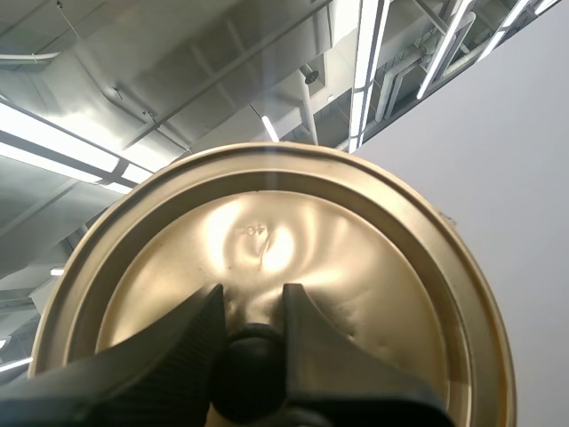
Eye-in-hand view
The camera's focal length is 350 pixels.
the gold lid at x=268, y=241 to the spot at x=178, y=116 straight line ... 1.911 m.
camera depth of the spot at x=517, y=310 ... 0.376 m.
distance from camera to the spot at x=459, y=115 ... 0.411 m.
